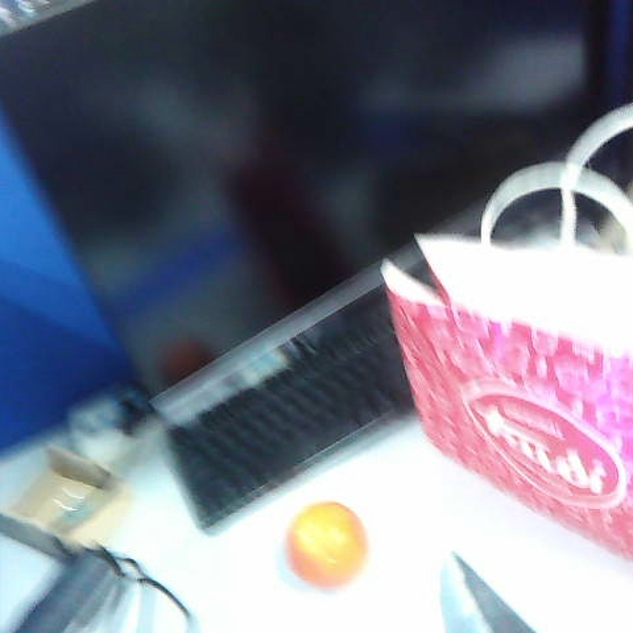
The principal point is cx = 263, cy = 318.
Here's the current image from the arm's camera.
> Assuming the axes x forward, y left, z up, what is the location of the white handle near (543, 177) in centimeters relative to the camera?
(70.2, -32.7, 16.4)
